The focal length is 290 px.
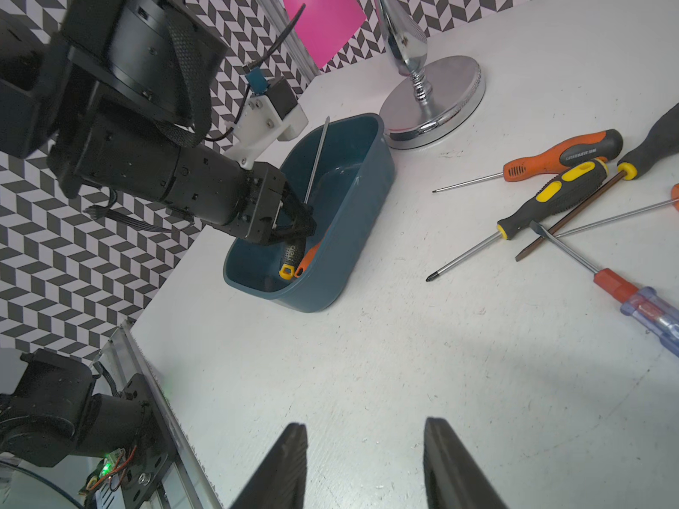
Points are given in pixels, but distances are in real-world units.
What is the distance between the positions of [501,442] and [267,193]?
25.3cm

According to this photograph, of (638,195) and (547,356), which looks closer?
(547,356)

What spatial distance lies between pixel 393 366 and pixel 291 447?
0.583 ft

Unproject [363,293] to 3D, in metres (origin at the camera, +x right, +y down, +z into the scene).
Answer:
(0.025, 0.037, 0.292)

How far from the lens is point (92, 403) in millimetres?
312

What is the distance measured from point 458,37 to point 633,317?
0.47 m

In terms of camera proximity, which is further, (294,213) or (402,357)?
(294,213)

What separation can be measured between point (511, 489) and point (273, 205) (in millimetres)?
265

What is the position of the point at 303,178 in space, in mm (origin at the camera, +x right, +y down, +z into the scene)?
(-51, -103, 422)

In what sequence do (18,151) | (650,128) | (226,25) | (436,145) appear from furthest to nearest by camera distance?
(226,25), (436,145), (650,128), (18,151)

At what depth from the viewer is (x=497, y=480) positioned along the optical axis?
16.4 centimetres

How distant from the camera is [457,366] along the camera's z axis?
0.21 meters

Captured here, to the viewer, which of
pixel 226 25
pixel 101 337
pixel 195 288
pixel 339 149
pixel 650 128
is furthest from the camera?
pixel 226 25

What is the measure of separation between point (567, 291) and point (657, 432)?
0.08 metres

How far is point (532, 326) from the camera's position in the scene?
0.647 feet

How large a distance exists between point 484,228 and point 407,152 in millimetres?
162

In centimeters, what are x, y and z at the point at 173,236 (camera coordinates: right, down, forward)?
(-33.8, -3.3, 59.3)

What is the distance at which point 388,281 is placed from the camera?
283 mm

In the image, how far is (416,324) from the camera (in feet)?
0.80

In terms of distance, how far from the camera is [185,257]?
0.57 m

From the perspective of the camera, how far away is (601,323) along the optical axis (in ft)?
0.58

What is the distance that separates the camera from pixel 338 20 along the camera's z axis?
0.34 meters

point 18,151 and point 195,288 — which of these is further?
point 195,288
